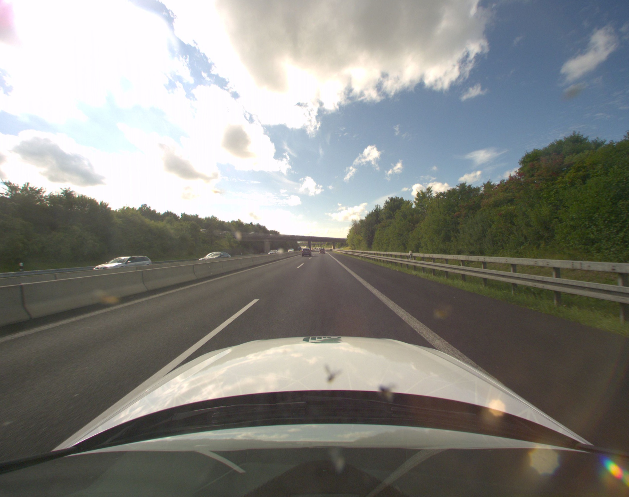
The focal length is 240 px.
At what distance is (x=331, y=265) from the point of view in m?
22.0

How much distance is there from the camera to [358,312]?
18.2 ft

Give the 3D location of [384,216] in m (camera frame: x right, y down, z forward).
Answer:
(11.49, -5.35, 41.00)

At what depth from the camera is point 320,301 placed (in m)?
6.87

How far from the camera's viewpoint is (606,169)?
322 inches

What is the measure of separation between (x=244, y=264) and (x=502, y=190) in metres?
18.2

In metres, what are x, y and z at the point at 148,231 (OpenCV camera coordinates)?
(-29.49, -2.62, 40.78)

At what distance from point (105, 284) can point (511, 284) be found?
13.6 meters

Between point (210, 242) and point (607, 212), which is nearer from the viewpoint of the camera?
point (607, 212)

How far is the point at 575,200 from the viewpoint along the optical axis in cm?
867

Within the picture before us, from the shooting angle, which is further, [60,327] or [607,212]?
[607,212]

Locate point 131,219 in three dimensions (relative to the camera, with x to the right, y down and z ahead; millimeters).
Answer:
(-30038, -4370, 37705)

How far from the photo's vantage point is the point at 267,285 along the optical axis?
9.88 metres

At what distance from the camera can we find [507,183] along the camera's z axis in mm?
11669

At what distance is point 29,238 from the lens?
23.3 metres

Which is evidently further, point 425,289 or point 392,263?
point 392,263

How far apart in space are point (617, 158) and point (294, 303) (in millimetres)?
11925

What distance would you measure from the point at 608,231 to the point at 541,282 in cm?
400

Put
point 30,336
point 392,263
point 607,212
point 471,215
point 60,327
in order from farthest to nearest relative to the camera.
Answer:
point 392,263 > point 471,215 > point 607,212 > point 60,327 > point 30,336

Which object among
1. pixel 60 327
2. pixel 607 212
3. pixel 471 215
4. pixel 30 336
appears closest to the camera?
pixel 30 336

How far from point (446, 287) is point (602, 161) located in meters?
6.83

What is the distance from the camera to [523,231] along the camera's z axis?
1103cm

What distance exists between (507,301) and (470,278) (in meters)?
3.31
